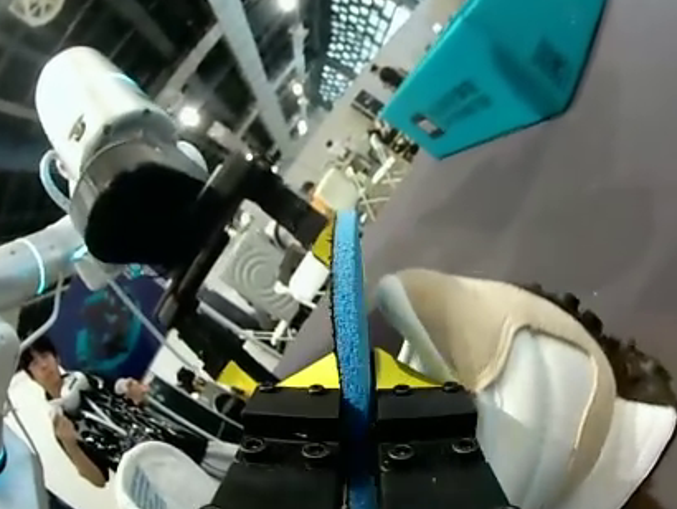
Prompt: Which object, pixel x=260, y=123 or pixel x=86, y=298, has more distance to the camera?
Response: Pixel x=260, y=123

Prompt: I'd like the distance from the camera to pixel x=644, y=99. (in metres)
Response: 0.16 meters

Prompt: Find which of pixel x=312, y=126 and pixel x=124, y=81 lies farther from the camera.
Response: Pixel x=312, y=126

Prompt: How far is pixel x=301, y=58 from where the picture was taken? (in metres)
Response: 7.04 meters

